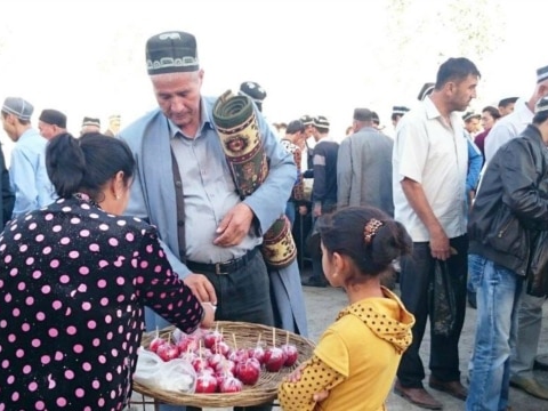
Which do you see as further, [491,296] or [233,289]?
[491,296]

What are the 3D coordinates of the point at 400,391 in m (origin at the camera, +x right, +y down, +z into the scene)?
(0.88, 1.29, 4.05)

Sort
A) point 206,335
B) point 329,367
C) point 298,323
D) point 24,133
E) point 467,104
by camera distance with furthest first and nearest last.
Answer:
point 24,133 → point 467,104 → point 298,323 → point 206,335 → point 329,367

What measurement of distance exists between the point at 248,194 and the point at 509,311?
1.74m

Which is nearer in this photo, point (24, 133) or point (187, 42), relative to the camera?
point (187, 42)

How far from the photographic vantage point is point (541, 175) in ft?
10.8

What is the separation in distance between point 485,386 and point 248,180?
189 centimetres

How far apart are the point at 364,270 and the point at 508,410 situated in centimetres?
233

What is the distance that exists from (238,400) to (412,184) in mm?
2250

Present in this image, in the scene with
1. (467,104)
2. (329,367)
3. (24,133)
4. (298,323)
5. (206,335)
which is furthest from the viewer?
(24,133)

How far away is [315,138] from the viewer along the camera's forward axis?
31.9 feet

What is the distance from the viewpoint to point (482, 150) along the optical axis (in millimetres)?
6871

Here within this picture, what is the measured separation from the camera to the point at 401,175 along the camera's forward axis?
12.4ft

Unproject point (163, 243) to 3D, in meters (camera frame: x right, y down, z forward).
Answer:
(-0.46, 0.16, 2.49)

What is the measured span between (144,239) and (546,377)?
375 centimetres

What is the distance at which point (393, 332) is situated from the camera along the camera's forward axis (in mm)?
1950

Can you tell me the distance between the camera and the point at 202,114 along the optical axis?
264 cm

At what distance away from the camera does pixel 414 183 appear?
374 cm

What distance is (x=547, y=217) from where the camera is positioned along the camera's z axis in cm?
315

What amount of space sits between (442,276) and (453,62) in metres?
1.41

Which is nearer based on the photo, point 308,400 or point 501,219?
point 308,400

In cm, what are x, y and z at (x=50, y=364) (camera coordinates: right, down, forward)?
(-65, 46, 174)

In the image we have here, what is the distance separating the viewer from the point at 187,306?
1.96 metres
